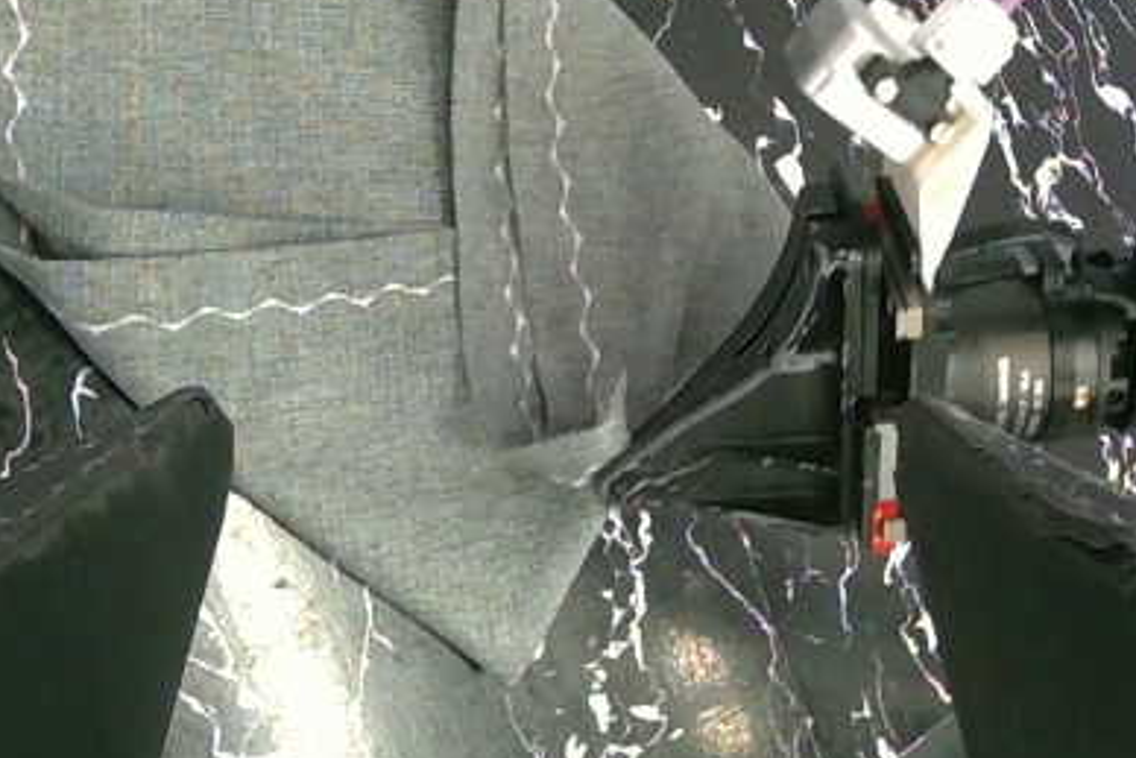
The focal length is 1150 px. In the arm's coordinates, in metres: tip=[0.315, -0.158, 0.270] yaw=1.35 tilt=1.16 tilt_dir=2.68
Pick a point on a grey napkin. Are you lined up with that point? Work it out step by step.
Grey napkin: at (329, 156)
Spot straight below the gripper: (193, 484)
Error right in the image ≈ 0.037 m
Error up in the image ≈ 0.117 m
Image right, in the arm's axes = (cos(yaw), sin(yaw)) = (cos(1.35), sin(1.35)) = (0.219, 0.976)
Image up, in the arm's axes = (-sin(yaw), cos(yaw)) = (-0.976, 0.219)
Move = error right × image right + error up × image up = 0.037 × (0.219, 0.976) + 0.117 × (-0.976, 0.219) = (-0.106, 0.062) m
Target = tip + move = (0.315, -0.158) + (-0.106, 0.062) = (0.209, -0.096) m
Distance to move = √((-0.106)² + 0.062²) = 0.123 m
Lined up (within 0.02 m)? 0.123 ≥ 0.02, so no
